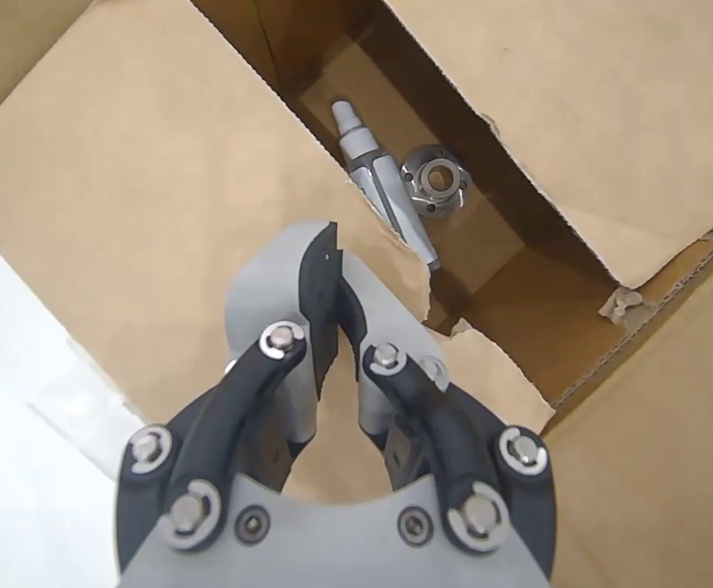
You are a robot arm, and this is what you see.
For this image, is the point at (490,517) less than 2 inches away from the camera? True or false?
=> false
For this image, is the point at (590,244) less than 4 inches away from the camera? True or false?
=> false
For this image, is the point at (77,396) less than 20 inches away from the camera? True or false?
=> true
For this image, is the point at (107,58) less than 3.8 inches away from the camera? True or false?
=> false
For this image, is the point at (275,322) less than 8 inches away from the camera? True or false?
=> true
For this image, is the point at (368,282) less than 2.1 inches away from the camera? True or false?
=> false
